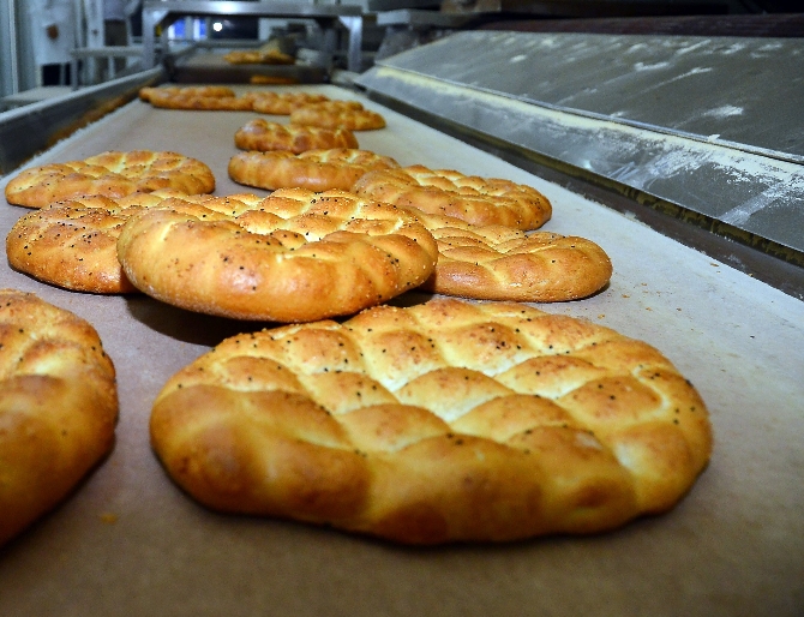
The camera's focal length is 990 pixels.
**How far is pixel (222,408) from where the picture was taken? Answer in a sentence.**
It's about 471 mm away.

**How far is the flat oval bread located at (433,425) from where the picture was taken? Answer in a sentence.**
It's about 477 mm away.

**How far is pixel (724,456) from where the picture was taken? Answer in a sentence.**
It's about 520 mm away.

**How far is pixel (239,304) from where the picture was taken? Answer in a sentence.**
It's about 553 mm away.

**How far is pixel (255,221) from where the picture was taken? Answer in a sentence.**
It's about 618 mm away.

